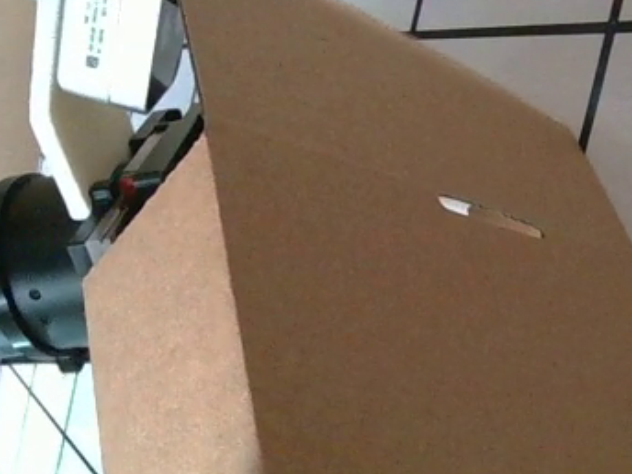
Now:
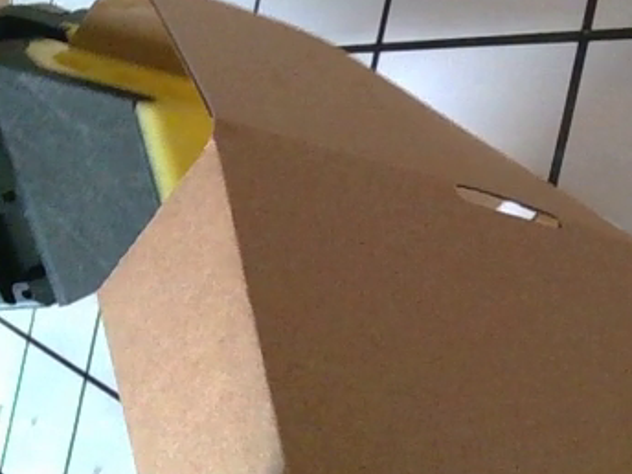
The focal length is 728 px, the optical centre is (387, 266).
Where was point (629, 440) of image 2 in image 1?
[605, 449]
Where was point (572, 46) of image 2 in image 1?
[598, 38]
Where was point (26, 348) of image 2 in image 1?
hidden
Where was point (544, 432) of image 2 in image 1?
[510, 443]
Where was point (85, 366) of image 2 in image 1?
hidden
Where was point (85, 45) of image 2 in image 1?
moved
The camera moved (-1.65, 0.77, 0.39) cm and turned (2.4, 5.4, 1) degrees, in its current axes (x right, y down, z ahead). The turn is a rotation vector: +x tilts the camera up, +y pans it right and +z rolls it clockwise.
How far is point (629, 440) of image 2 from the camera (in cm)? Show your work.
Match in image 1: (605, 449)
Lens distortion: small
Corrected for the turn = (605, 449) rotated by (-2.4, -5.4, -1) degrees = (537, 474)
Parallax in x = 537 − 629 = -92 px
Pixels from centre = 537 − 387 = 150 px
Depth = (focal length × move right − pixels from centre × move ahead) ÷ parallax = (728 × (-1.65) − 150 × 0.39) ÷ (-92) = (-1201.2 − 58.5) ÷ (-92) = -1259.7 ÷ (-92) = 13.7 cm
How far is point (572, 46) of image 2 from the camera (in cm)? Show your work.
Match in image 1: (598, 38)
Lens distortion: small
Corrected for the turn = (598, 38) rotated by (-2.4, -5.4, -1) degrees = (520, 73)
Parallax in x = 520 − 572 = -52 px
Pixels from centre = 520 − 387 = 133 px
Depth = (focal length × move right − pixels from centre × move ahead) ÷ parallax = (728 × (-1.65) − 133 × 0.39) ÷ (-52) = (-1201.2 − 51.87) ÷ (-52) = -1253.07 ÷ (-52) = 24.1 cm
